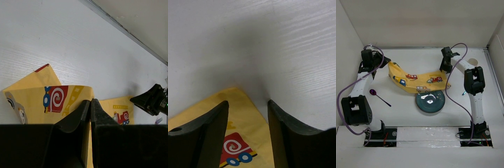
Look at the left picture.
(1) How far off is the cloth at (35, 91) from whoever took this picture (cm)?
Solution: Its depth is about 21.8 cm.
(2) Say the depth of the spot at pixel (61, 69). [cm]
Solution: Looks like 35.6 cm.
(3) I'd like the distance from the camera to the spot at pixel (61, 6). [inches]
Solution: The camera is 14.5 in from the spot at pixel (61, 6).
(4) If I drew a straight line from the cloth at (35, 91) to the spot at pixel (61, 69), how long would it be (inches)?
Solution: I'd say 5.8 in.
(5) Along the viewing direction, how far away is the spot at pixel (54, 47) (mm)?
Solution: It's roughly 348 mm from the lens.
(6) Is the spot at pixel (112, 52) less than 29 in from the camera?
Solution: yes
